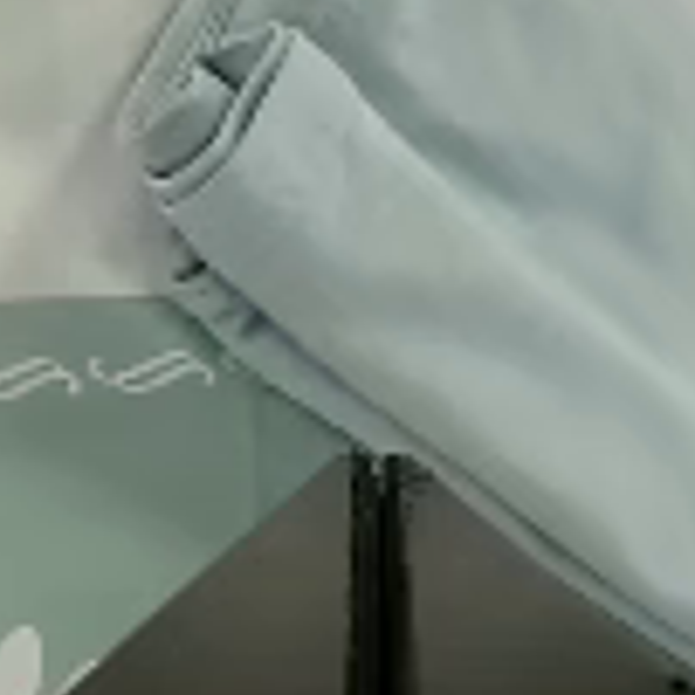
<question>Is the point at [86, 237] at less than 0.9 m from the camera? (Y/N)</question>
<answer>Y</answer>
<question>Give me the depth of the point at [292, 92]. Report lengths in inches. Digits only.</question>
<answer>15.3</answer>
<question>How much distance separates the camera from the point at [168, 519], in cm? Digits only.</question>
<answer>39.6</answer>
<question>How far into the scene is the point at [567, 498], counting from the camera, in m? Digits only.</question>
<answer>0.433</answer>
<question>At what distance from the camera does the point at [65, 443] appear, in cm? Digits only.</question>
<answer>38.6</answer>
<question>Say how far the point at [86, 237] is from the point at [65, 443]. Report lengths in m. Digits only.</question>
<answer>0.049</answer>
